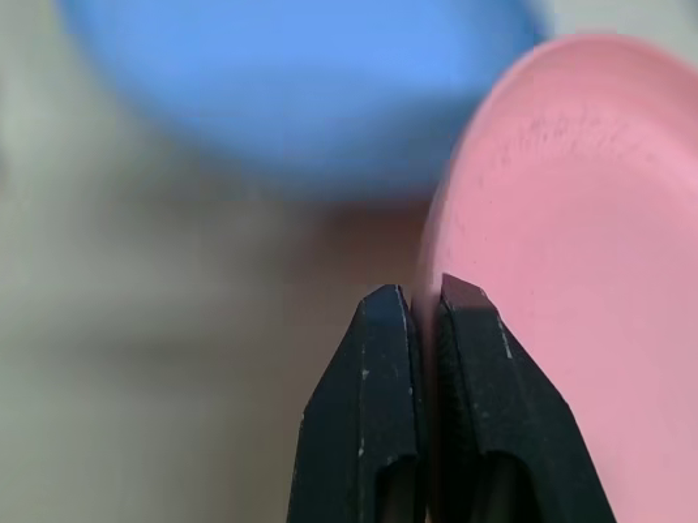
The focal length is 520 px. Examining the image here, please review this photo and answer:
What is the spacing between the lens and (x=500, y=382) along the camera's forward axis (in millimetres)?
66

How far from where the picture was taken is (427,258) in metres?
0.088

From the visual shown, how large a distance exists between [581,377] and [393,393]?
0.084m

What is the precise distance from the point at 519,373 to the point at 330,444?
0.087ft

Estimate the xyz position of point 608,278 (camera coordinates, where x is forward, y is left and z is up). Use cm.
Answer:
(15.0, -7.7, -0.5)

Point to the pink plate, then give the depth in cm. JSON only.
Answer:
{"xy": [615, 277], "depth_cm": 15.2}

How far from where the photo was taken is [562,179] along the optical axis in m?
0.155

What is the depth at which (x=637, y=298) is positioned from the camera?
15.5 centimetres

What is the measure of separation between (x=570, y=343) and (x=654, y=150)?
3.79 inches

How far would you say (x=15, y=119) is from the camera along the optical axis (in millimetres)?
177

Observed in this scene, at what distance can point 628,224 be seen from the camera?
167mm

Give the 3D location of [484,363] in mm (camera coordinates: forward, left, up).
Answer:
(68, -18, -14)

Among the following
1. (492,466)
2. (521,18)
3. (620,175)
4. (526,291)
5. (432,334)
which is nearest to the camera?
(492,466)

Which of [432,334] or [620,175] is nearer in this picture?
[432,334]

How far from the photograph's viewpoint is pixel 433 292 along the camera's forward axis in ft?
0.274

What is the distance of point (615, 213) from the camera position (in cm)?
16.5

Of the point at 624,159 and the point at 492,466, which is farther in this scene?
the point at 624,159

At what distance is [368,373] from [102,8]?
0.585 ft
